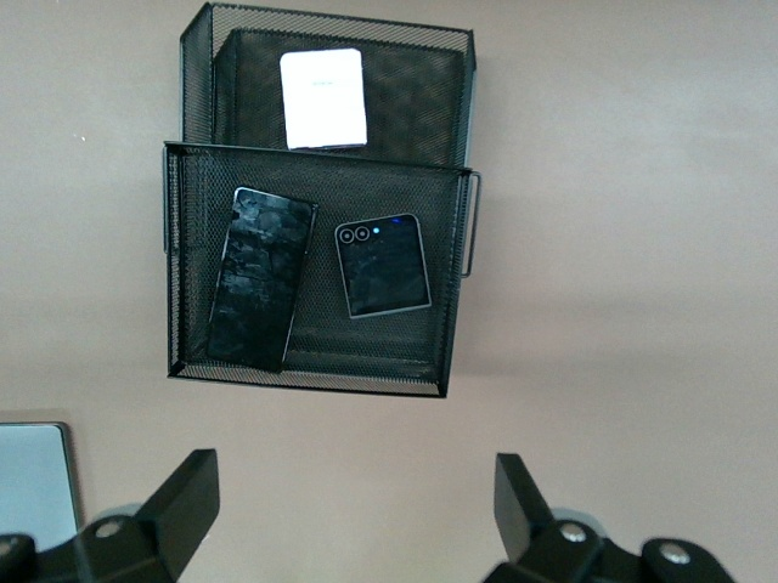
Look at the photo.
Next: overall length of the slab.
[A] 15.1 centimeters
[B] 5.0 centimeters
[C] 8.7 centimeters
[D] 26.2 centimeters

A

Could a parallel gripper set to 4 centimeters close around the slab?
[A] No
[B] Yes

A

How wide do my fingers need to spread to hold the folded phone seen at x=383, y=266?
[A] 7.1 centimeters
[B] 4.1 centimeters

A

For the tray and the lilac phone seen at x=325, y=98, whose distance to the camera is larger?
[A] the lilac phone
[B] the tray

A

